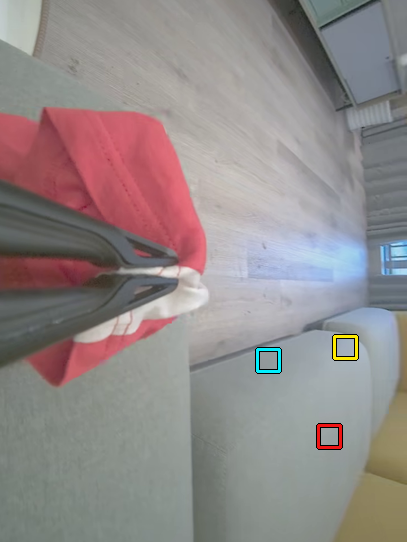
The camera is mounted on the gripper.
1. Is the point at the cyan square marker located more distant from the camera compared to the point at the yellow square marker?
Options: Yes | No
No
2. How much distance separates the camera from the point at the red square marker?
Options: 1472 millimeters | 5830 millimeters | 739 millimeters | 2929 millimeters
739 millimeters
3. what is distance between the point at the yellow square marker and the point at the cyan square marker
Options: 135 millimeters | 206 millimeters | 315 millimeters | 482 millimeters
482 millimeters
